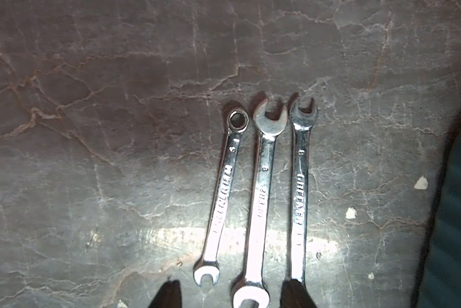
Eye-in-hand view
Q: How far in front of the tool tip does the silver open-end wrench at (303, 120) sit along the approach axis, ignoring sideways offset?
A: 0.083 metres.
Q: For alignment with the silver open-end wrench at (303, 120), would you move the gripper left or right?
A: Right.
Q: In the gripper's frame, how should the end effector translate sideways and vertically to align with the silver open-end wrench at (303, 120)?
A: Right by 0.040 metres, up by 0.021 metres.
